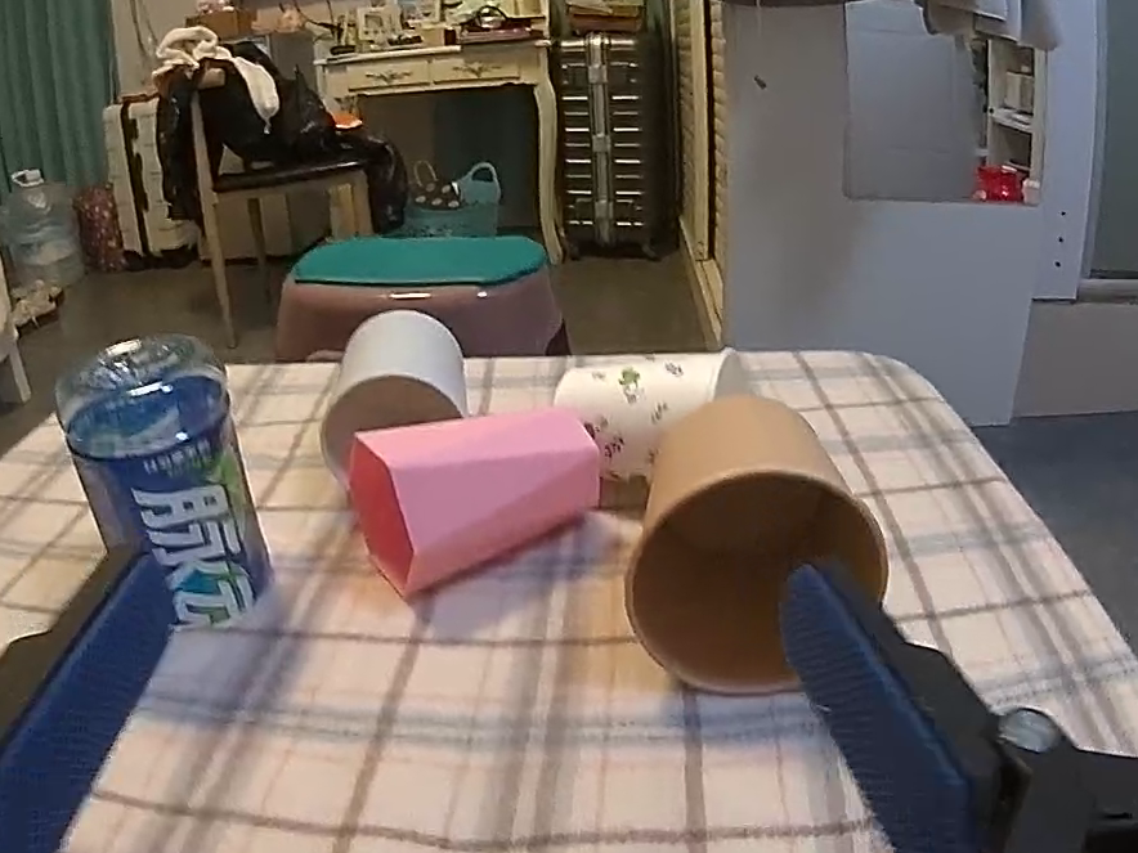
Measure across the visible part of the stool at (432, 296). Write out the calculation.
True size ≈ 31.7 cm
Edge pixels: (281, 300), (554, 294)
Apparent size = √((554 − 281)² + (300 − 294)²) = 273 px
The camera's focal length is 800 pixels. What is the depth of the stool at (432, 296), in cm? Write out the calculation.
Depth = focal length × true size ÷ apparent size = 800 × 31.7 ÷ 273 = 92.9 cm
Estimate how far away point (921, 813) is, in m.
0.06
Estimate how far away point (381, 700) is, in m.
0.26
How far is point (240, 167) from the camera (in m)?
1.95
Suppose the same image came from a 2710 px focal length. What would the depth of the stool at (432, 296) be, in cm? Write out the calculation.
Depth = focal length × true size ÷ apparent size = 2710 × 31.7 ÷ 273 = 314.7 cm
